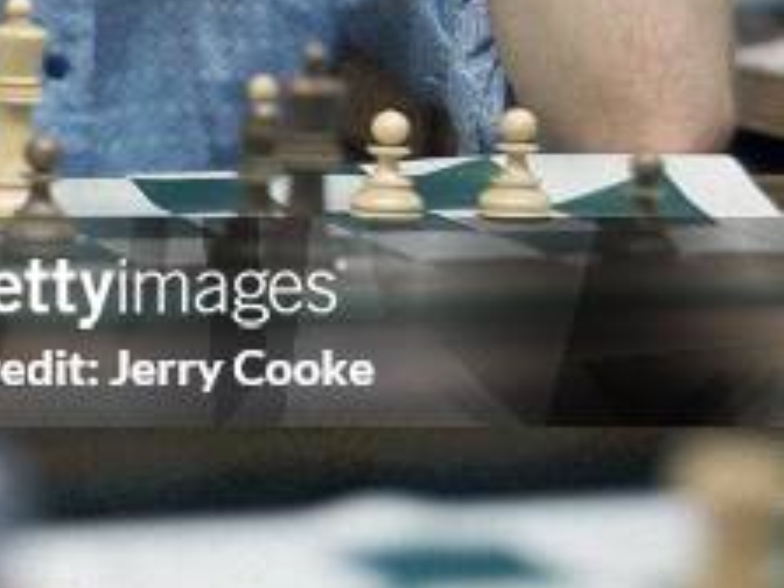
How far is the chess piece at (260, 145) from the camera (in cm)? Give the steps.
Endpoints: (265, 75), (256, 215)
True span ≈ 5.1 cm
Span in the image = √((265 − 256)² + (215 − 75)²) = 140 px
Focal length ≈ 4620 px
Distance from the camera = focal length × true span ÷ span in the image = 4620 × 5.1 ÷ 140 = 168.3 cm
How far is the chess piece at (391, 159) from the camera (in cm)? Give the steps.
Endpoints: (379, 111), (389, 224)
True span ≈ 4.2 cm
Span in the image = √((389 − 379)² + (224 − 111)²) = 113 px
Distance from the camera = focal length × true span ÷ span in the image = 4620 × 4.2 ÷ 113 = 171.7 cm
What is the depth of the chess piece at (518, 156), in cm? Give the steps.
Endpoints: (515, 107), (514, 222)
True span ≈ 4.2 cm
Span in the image = √((515 − 514)² + (222 − 107)²) = 115 px
Distance from the camera = focal length × true span ÷ span in the image = 4620 × 4.2 ÷ 115 = 168.7 cm
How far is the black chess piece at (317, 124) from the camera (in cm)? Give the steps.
Endpoints: (313, 47), (309, 222)
True span ≈ 6.3 cm
Span in the image = √((313 − 309)² + (222 − 47)²) = 175 px
Distance from the camera = focal length × true span ÷ span in the image = 4620 × 6.3 ÷ 175 = 166.3 cm
